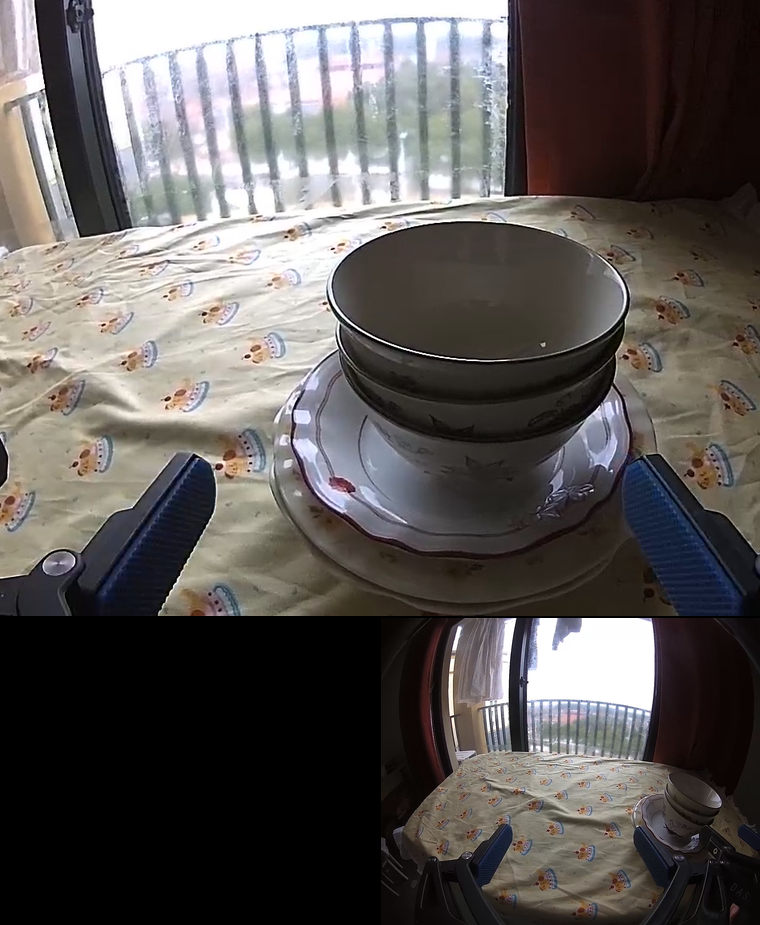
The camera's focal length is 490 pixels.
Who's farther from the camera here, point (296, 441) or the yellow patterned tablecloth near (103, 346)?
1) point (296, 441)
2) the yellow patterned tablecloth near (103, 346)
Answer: 2)
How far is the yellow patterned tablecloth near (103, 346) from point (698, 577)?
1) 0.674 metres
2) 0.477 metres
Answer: 2)
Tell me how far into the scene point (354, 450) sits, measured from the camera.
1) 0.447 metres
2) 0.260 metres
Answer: 2)
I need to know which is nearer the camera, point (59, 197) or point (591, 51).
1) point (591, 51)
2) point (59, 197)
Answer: 1)
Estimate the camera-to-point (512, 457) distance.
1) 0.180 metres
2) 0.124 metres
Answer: 1)
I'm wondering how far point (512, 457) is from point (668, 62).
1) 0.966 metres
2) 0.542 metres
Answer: 2)
